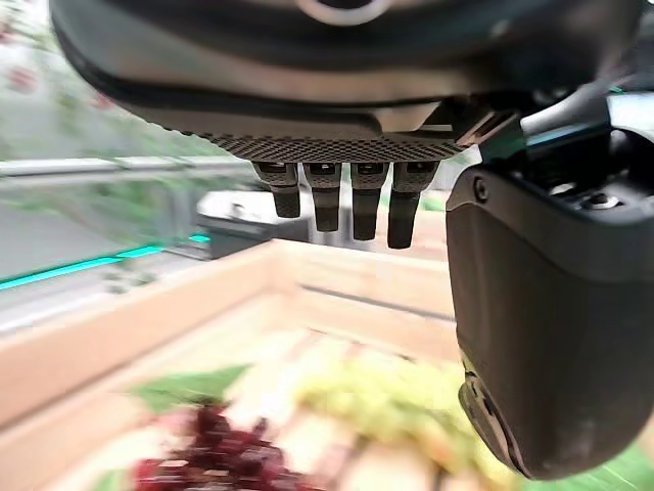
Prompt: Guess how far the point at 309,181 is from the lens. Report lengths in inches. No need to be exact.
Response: 6 in

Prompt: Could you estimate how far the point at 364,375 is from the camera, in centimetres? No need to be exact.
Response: 31 cm

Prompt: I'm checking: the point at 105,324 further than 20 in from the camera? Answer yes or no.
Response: No

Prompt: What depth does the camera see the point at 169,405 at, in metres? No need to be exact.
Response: 0.24 m

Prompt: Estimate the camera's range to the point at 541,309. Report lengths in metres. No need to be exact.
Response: 0.06 m

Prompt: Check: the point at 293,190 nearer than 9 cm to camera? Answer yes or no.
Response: No

